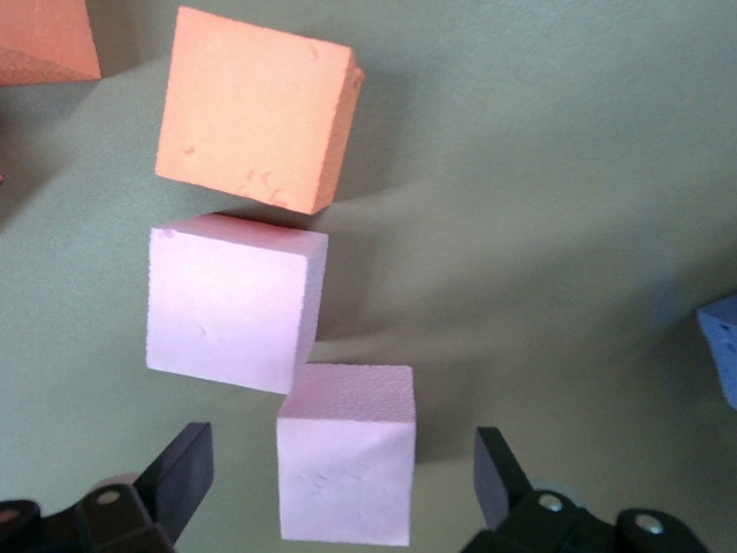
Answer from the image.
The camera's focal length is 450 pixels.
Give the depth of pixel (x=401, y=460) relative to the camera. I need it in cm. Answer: Around 19.0 cm.
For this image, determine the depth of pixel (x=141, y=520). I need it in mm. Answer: I'd estimate 95 mm.
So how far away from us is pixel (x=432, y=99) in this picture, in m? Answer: 0.209 m from the camera.
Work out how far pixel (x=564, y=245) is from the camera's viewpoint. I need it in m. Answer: Its depth is about 0.222 m.
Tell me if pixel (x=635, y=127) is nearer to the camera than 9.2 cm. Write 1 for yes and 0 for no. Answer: 0
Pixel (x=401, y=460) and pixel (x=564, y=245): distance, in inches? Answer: Looks like 5.1 in.
